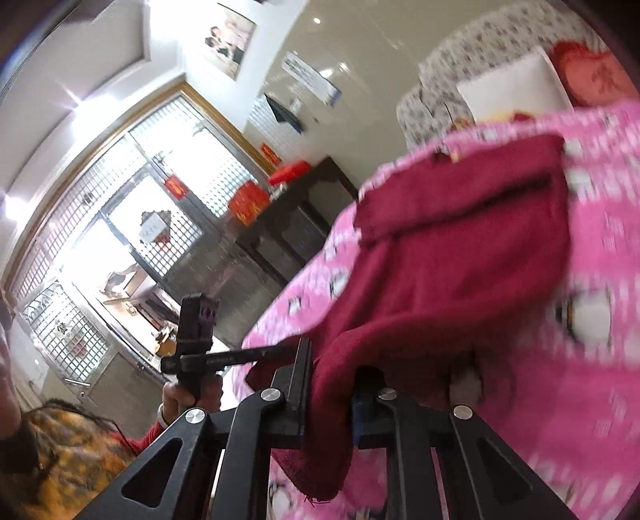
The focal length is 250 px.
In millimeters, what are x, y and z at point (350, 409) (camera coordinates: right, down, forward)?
(11, 46, 83)

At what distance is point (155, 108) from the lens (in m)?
1.842

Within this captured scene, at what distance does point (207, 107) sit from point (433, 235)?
3.064 meters

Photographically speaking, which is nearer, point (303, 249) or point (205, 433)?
point (205, 433)

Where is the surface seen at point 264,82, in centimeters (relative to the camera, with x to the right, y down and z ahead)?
(-47.5, -167.1, 150.5)

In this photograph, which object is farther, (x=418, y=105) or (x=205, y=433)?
(x=418, y=105)

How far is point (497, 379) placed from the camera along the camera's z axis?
0.132 metres

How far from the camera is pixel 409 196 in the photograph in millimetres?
351

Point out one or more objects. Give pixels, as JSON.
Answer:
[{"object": "floral cushion", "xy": [452, 84]}]

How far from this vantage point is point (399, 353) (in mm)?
99

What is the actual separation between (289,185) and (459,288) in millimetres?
1760

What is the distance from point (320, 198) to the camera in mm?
2350

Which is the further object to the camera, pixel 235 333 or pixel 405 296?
pixel 235 333

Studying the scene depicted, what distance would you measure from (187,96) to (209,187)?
4.354ft

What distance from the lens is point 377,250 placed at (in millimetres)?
377

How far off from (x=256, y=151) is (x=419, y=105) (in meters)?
2.068

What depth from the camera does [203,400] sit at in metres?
0.280

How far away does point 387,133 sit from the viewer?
1312 mm
